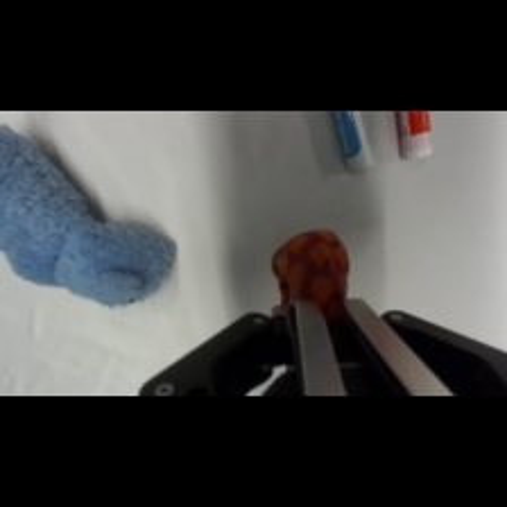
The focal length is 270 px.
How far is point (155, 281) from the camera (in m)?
0.195
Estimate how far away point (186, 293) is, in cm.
23.8
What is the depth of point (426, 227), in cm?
21.8
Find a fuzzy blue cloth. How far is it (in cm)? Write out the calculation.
Position in the image: (80, 238)
Endpoints: (29, 280), (85, 200)
Span in pixels = sqrt((85 - 29)^2 + (280 - 200)^2) = 98 px
True span ≈ 6.5 cm
Depth = focal length * true span / span in pixels = 270 * 6.5 / 98 = 17.9 cm
